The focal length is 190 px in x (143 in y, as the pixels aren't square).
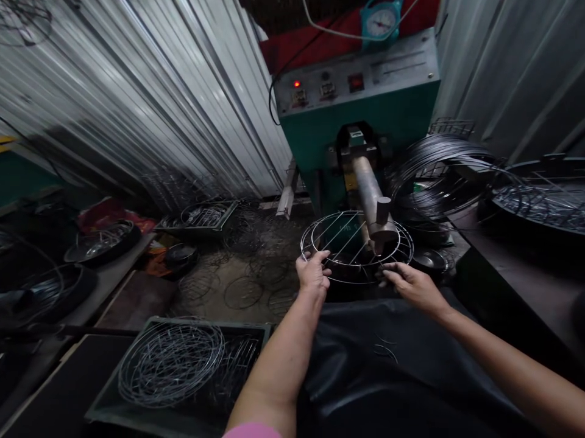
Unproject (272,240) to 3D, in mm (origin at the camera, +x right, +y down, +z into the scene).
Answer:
(-142, 198, 1344)

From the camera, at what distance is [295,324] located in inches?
12.16

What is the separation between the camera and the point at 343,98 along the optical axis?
443 millimetres

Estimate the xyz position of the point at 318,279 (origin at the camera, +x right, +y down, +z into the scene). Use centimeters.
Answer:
(4.9, 15.1, 35.5)

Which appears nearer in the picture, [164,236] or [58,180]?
[58,180]

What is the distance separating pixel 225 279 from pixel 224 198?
0.801m

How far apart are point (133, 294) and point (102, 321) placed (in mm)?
176

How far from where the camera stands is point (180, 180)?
4.502ft

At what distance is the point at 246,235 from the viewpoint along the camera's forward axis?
141.5 cm

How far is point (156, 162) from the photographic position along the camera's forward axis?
1.418 meters

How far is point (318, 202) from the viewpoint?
68.5cm

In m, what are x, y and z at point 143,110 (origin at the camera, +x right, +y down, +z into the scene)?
(-0.806, -0.778, 1.098)

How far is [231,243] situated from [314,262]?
1.102 m

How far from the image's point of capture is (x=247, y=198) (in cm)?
151.8

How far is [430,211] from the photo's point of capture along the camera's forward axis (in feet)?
1.902

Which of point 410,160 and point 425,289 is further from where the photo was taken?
point 410,160

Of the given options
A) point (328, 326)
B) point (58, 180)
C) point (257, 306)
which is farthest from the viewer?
point (58, 180)

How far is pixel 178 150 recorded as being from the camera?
1.292m

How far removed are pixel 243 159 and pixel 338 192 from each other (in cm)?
87.8

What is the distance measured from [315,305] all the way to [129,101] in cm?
154.0

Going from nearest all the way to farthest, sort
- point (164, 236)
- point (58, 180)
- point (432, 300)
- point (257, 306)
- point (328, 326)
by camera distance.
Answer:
point (432, 300), point (328, 326), point (257, 306), point (58, 180), point (164, 236)

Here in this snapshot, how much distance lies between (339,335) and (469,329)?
282 millimetres

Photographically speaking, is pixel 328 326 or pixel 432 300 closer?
pixel 432 300
